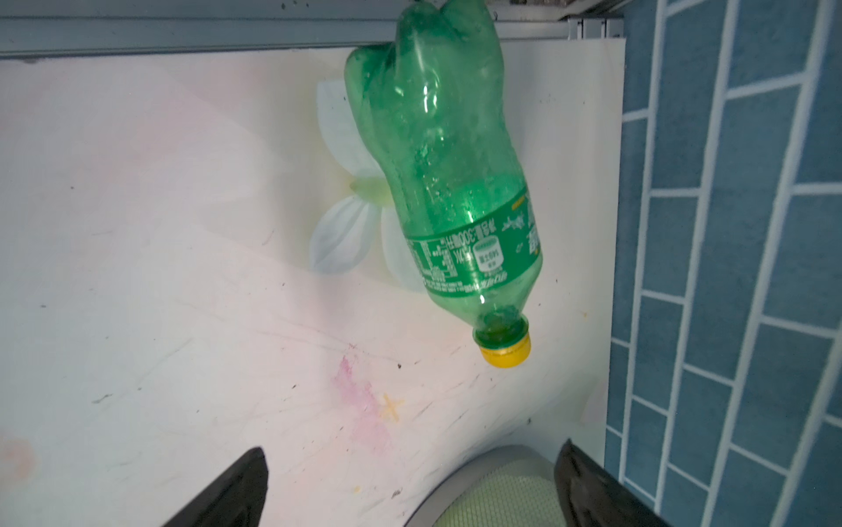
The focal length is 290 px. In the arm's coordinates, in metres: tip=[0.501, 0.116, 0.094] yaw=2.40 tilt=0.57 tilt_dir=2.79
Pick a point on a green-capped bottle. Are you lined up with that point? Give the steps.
Green-capped bottle: at (425, 84)
Spot straight below the gripper: (328, 348)
Error right in the image ~ 0.028 m
Error up in the image ~ 0.112 m
Image right, in the arm's axes = (cos(yaw), sin(yaw)) = (cos(2.40), sin(2.40)) = (-0.737, 0.675)
Image up, in the arm's axes = (-sin(yaw), cos(yaw)) = (-0.675, -0.737)
Move = error right * image right + error up * image up = 0.028 * (-0.737, 0.675) + 0.112 * (-0.675, -0.737) = (-0.096, -0.064) m
Target = tip + move = (0.501, 0.116) + (-0.096, -0.064) = (0.405, 0.052) m
Distance to move = sqrt((-0.096)**2 + (-0.064)**2) = 0.115 m
Lined up (within 0.02 m)? 0.115 >= 0.02, so no
